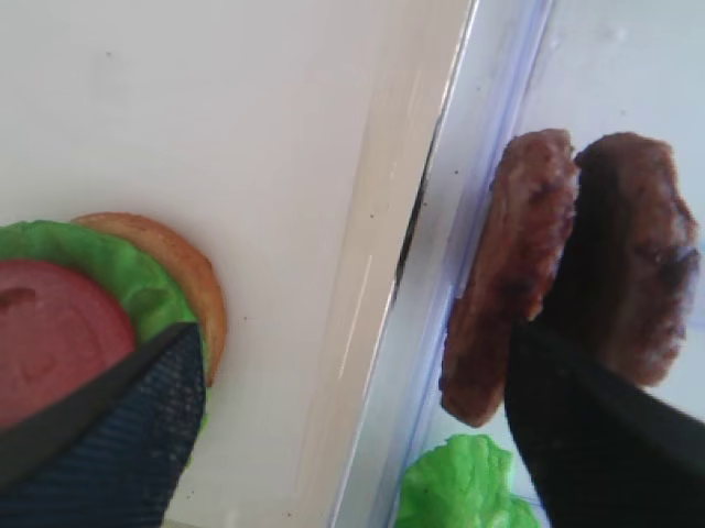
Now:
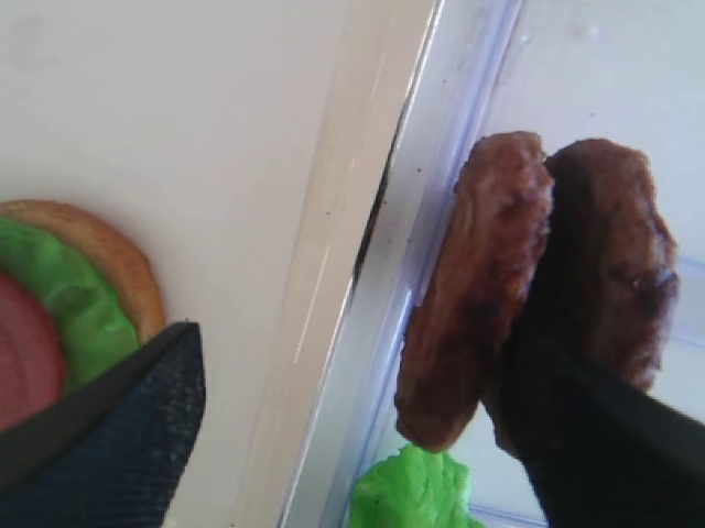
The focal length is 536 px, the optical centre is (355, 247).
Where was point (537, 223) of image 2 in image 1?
[563, 207]
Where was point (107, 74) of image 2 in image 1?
[173, 98]
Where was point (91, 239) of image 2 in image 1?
[162, 245]
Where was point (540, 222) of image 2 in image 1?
[567, 206]
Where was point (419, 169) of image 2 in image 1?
[456, 172]
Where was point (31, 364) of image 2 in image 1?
[111, 357]
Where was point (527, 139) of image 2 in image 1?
[555, 134]
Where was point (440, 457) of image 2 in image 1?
[484, 444]
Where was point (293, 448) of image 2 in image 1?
[345, 439]
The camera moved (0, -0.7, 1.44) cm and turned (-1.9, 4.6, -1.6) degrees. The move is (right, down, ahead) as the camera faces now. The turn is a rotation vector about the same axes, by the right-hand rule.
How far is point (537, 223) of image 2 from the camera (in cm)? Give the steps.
In image 1: (563, 207)
Lens distortion: small
Corrected for the turn = (563, 207) rotated by (1.9, -4.6, 1.6) degrees = (517, 196)
Parallax in y = 196 - 223 = -27 px
Pixels from centre = 196 - 247 = -51 px
Depth = (focal length * move down - pixels from centre * move ahead) / parallax = (536 * (-0.7) - (-51) * 1.44) / (-27) = (-375.2 - (-73.44)) / (-27) = -301.76 / (-27) = 11.2 cm
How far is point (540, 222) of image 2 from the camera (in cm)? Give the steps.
In image 1: (567, 206)
Lens distortion: small
Corrected for the turn = (567, 206) rotated by (1.9, -4.6, 1.6) degrees = (520, 195)
Parallax in y = 195 - 222 = -27 px
Pixels from centre = 195 - 247 = -52 px
Depth = (focal length * move down - pixels from centre * move ahead) / parallax = (536 * (-0.7) - (-52) * 1.44) / (-27) = (-375.2 - (-74.88)) / (-27) = -300.32 / (-27) = 11.1 cm
